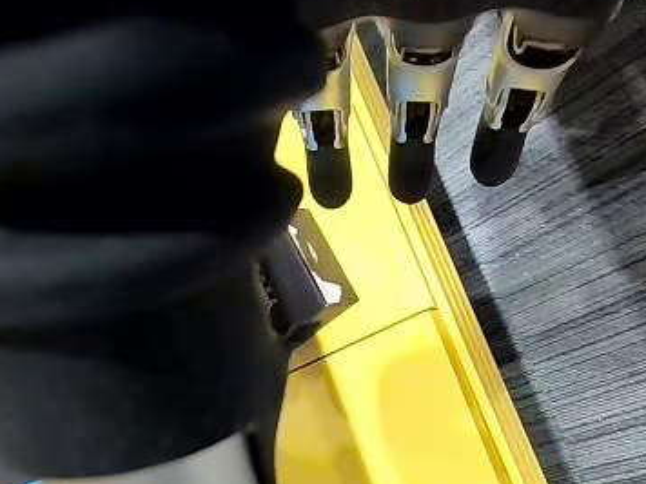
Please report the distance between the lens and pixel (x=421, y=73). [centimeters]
15.6

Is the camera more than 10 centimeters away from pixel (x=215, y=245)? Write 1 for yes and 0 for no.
0

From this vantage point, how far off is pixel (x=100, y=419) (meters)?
0.067

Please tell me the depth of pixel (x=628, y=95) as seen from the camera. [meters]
0.555

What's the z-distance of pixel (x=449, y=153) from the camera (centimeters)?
68.4

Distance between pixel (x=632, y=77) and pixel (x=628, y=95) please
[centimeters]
1.8

